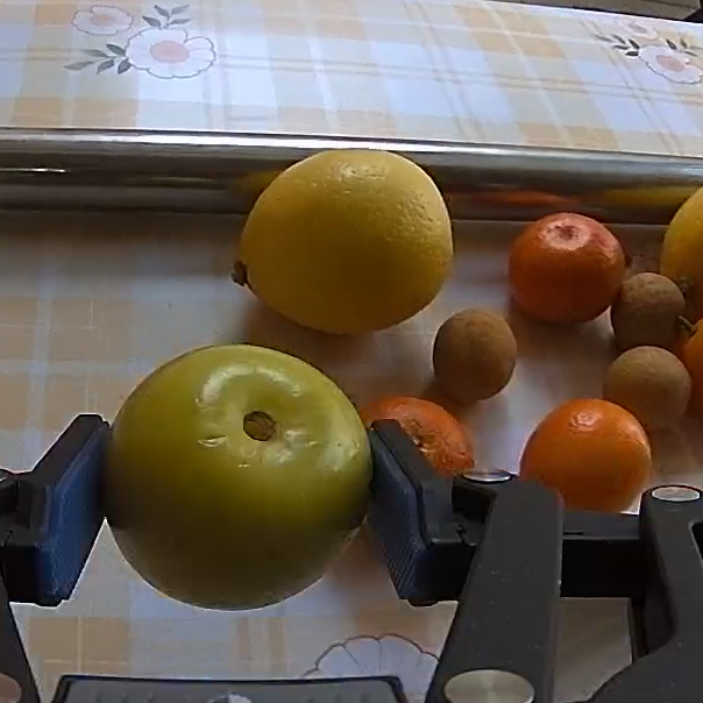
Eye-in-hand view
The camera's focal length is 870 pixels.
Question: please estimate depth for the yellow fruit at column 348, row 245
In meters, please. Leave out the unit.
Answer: 0.242

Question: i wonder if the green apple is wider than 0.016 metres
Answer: yes

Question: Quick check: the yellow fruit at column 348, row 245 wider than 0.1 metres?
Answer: no

